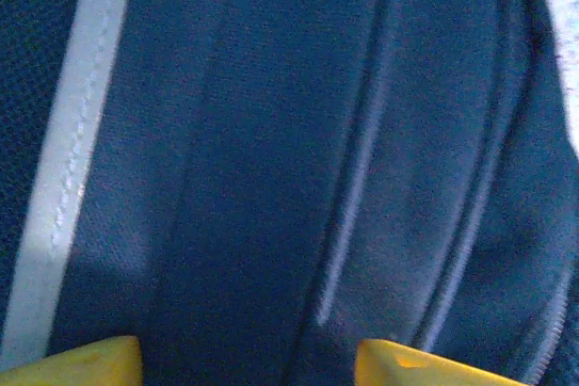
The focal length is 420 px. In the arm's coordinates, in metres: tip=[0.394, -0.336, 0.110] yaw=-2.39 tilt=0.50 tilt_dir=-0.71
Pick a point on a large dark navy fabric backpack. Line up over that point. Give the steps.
Large dark navy fabric backpack: at (253, 163)
Going straight down, the gripper lands at: (248, 355)
Offset right in the picture ≈ 0.001 m
Offset up in the picture ≈ 0.044 m
Picture right, in the arm's axes = (cos(yaw), sin(yaw)) = (cos(-2.39), sin(-2.39)) = (-0.731, -0.683)
Picture up, in the arm's axes = (-sin(yaw), cos(yaw)) = (0.683, -0.731)
Move = offset right · picture right + offset up · picture up = 0.001 · (-0.731, -0.683) + 0.044 · (0.683, -0.731) = (0.029, -0.033) m
Goal = tip + move = (0.394, -0.336) + (0.029, -0.033) = (0.423, -0.369) m
Length of the move = √(0.029² + (-0.033)²) = 0.044 m
Already lined up (within 0.02 m)? 0.044 ≥ 0.02, so no
